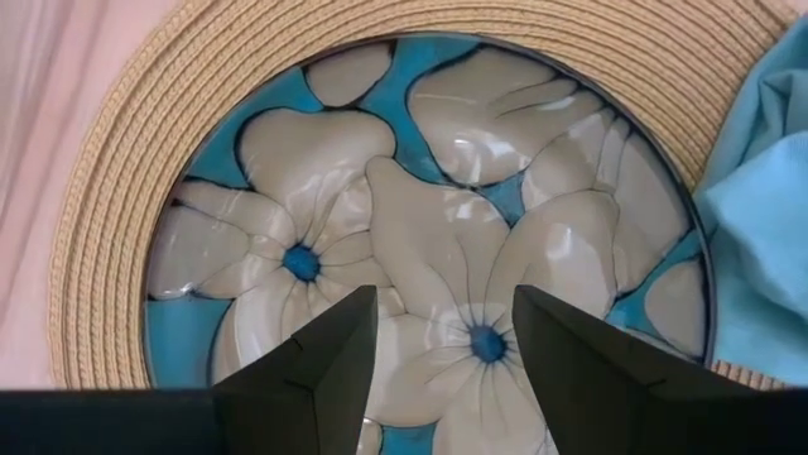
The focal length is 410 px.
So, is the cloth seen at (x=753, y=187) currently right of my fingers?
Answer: yes
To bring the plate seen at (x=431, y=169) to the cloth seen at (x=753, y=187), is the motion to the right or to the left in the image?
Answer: right
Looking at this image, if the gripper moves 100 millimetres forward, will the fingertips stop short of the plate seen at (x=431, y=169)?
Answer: no
